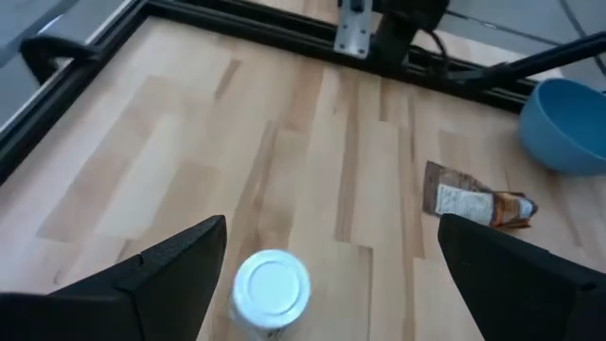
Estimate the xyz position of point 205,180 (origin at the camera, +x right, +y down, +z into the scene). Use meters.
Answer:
(-0.105, 0.007, 0.323)

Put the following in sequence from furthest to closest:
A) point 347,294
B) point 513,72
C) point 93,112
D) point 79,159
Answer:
point 513,72 → point 93,112 → point 79,159 → point 347,294

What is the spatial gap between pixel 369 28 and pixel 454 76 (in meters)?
0.151

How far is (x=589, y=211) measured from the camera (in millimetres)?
396

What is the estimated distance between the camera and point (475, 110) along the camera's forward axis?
468 millimetres

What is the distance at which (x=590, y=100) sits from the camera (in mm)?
430

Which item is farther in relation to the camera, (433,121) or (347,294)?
(433,121)

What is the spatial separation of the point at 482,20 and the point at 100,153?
2.901 m

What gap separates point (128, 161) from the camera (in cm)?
31.7

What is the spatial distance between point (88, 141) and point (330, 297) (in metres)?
0.296

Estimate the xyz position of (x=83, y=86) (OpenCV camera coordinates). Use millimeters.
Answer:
(-258, -101, 353)

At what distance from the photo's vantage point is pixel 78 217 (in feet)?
0.913

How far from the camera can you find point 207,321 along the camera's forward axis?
0.833 feet

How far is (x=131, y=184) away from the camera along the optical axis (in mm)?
305

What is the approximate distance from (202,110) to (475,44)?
512 mm

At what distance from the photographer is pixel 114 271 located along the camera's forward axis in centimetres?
6.6

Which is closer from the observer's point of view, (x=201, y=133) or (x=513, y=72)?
(x=201, y=133)

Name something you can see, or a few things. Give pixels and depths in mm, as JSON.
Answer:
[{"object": "white lid", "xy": [272, 283], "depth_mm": 177}]
